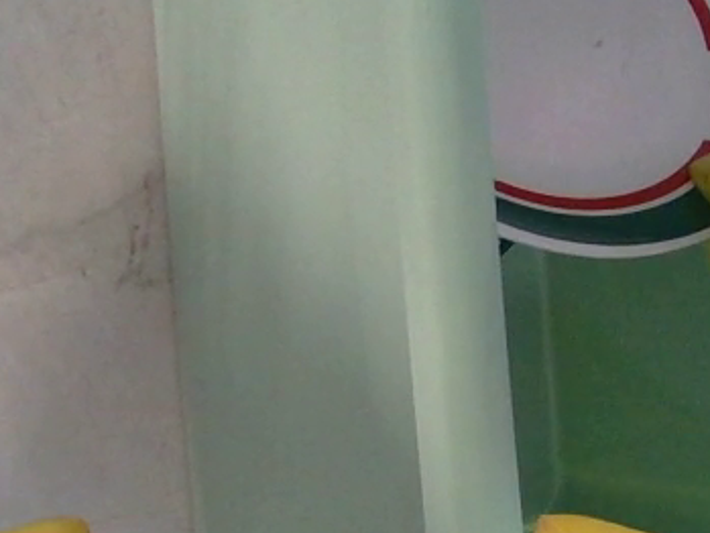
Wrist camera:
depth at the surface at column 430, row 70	13.5cm.
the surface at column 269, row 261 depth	21.3cm.
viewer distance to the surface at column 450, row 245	13.6cm.
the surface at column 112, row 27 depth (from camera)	29.4cm.
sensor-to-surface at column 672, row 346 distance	36.7cm.
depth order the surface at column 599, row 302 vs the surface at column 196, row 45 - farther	The surface at column 599, row 302.
